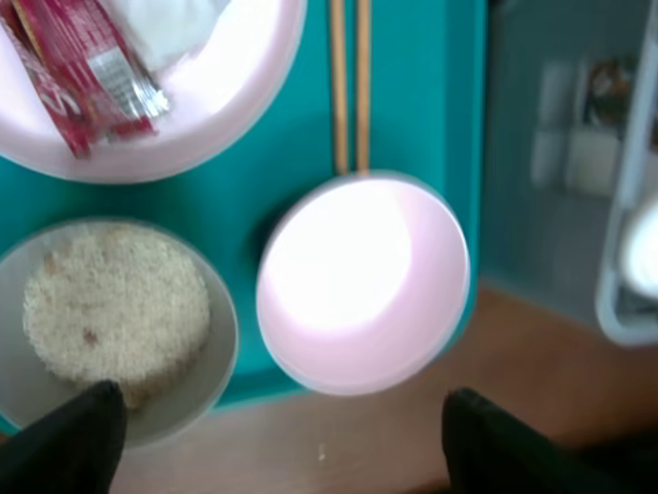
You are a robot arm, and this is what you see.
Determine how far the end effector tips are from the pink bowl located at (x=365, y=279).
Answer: Around 18.8 cm to the pink bowl located at (x=365, y=279).
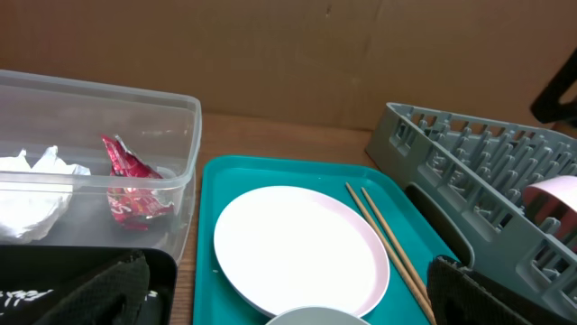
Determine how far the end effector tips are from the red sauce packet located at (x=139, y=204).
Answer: Around 17.2 cm to the red sauce packet located at (x=139, y=204).
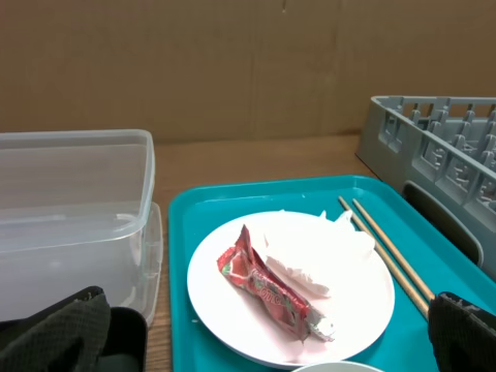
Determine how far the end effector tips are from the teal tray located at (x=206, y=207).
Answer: Around 34.1 cm to the teal tray located at (x=206, y=207).
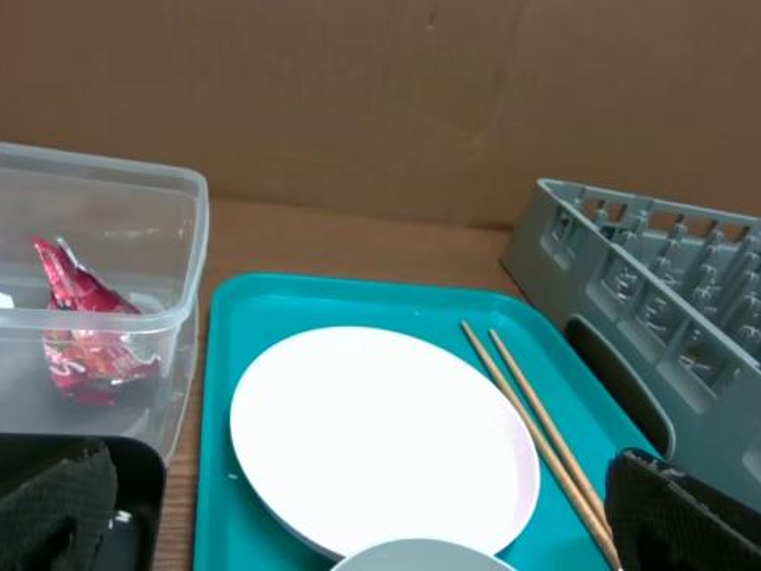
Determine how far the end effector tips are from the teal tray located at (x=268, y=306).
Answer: Around 33.7 cm to the teal tray located at (x=268, y=306).
